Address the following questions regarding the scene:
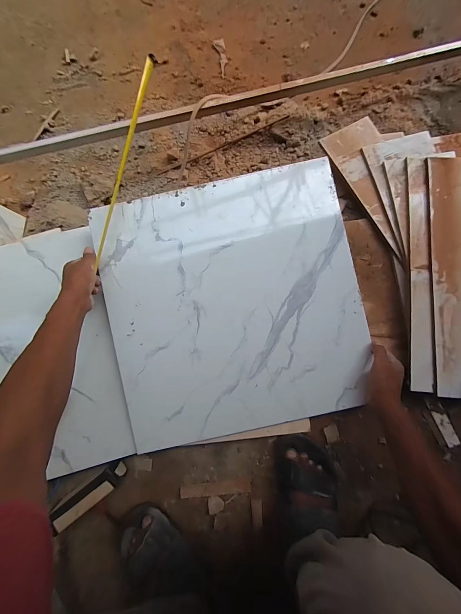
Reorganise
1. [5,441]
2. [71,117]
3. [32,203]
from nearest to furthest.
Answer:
[5,441]
[32,203]
[71,117]

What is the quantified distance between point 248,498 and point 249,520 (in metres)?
0.04

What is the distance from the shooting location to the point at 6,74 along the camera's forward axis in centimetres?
89.0

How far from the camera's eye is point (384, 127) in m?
0.69

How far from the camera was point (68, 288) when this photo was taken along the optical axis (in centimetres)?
41.1

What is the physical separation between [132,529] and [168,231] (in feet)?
1.94

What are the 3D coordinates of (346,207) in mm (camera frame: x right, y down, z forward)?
(283, -242, 632)

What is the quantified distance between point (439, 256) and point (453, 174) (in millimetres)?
180

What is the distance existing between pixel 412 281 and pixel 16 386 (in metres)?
0.68

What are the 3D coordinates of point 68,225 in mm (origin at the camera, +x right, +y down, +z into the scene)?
(-411, -207, 658)

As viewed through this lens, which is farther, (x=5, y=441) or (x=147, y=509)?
(x=147, y=509)

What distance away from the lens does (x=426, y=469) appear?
363mm

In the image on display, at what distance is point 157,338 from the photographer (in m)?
0.51

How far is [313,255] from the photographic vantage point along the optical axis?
51.7 cm

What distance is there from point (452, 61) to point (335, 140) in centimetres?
60.6

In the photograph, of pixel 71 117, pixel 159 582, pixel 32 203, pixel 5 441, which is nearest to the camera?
pixel 5 441

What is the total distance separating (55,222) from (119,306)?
1.063ft

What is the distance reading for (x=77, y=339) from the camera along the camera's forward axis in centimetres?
39.4

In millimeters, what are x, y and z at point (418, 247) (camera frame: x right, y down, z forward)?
(395, -125, 545)

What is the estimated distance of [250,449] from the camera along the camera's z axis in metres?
0.55

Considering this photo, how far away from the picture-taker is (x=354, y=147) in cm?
61.1

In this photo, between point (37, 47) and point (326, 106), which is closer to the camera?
point (326, 106)

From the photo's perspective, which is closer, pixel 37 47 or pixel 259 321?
pixel 259 321
